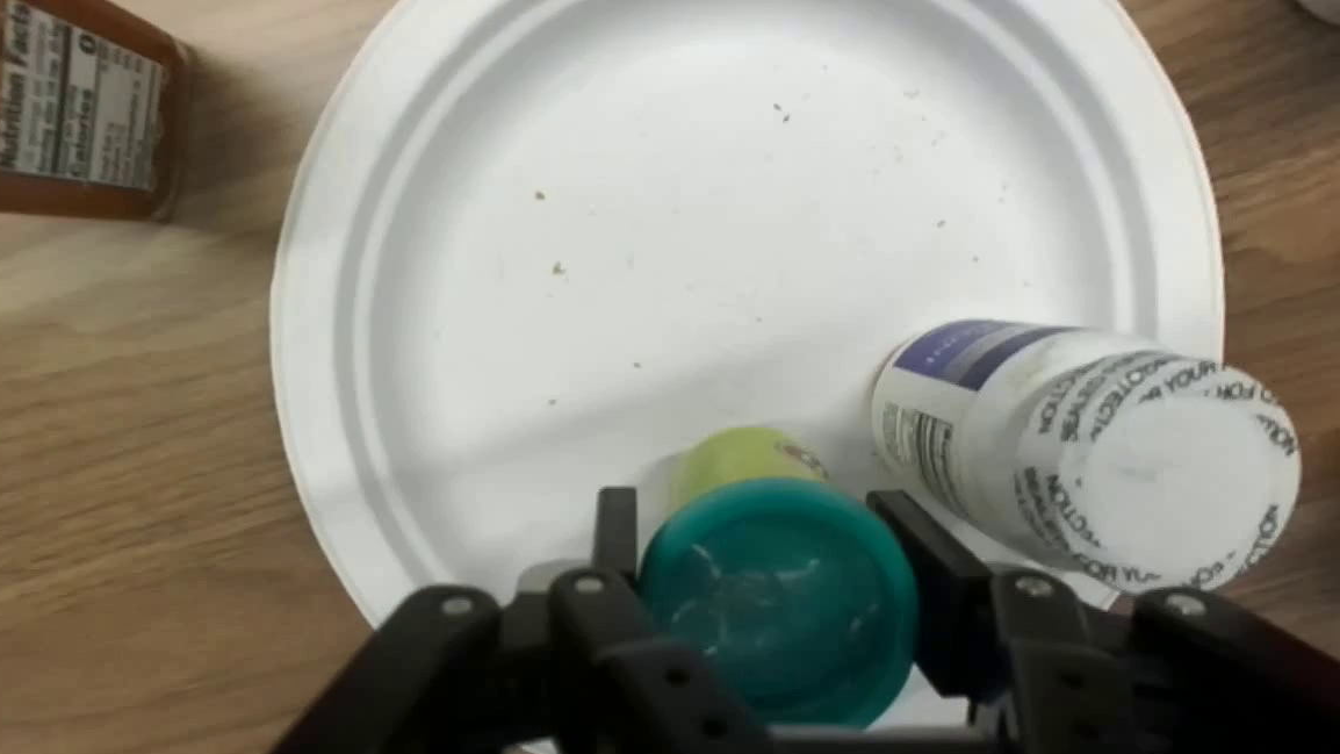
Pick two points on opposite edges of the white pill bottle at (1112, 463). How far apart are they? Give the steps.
Physical span ≈ 8.7 cm
Opposite edges: (873, 388), (1288, 519)
Apparent span = √((1288 − 873)² + (519 − 388)²) = 435 px
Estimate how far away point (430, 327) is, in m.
0.207
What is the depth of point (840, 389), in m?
0.216
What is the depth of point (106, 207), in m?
0.174
